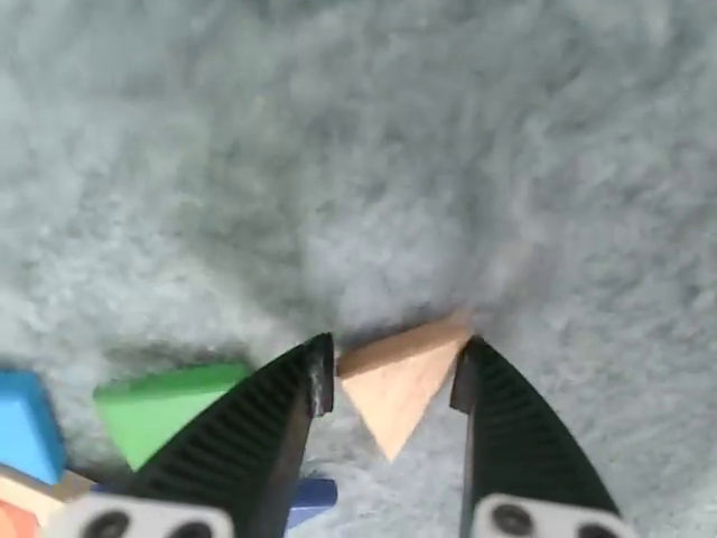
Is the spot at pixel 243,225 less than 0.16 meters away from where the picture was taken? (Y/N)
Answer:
Y
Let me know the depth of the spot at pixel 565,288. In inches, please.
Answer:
4 inches
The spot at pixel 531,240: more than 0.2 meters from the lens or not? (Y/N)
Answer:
N
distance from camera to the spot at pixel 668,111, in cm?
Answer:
9 centimeters
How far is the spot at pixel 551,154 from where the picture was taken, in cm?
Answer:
10 centimeters
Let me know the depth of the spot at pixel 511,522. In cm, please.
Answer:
7 centimeters
